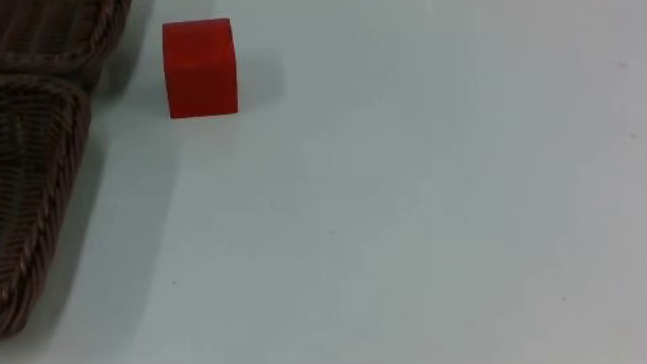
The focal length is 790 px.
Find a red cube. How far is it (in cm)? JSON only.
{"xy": [200, 68], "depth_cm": 54.0}
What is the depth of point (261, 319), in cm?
46.0
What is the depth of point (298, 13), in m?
0.65
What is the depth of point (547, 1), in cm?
64.4
